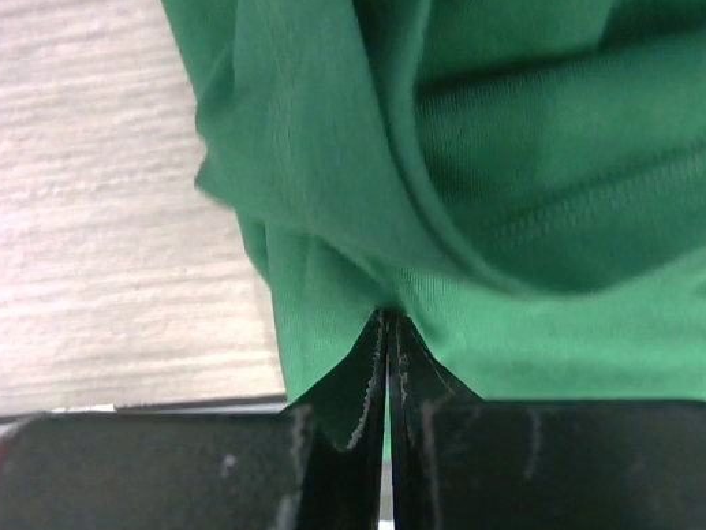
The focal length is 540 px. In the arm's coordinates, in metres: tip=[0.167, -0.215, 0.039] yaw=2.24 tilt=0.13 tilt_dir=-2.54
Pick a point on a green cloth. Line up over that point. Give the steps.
Green cloth: at (552, 144)
Where the gripper would land: (390, 308)
Error right in the image ≈ 0.032 m
Error up in the image ≈ 0.061 m
Image right, in the arm's axes = (cos(yaw), sin(yaw)) = (cos(2.24), sin(2.24)) = (-0.620, 0.784)
Image up, in the arm's axes = (-sin(yaw), cos(yaw)) = (-0.784, -0.620)
Move = error right · image right + error up · image up = 0.032 · (-0.620, 0.784) + 0.061 · (-0.784, -0.620) = (-0.068, -0.013) m
New position = tip + move = (0.167, -0.215) + (-0.068, -0.013) = (0.099, -0.228) m
Length of the move = √((-0.068)² + (-0.013)²) = 0.069 m
Lined up to begin with (within 0.02 m)? 0.069 ≥ 0.02, so no
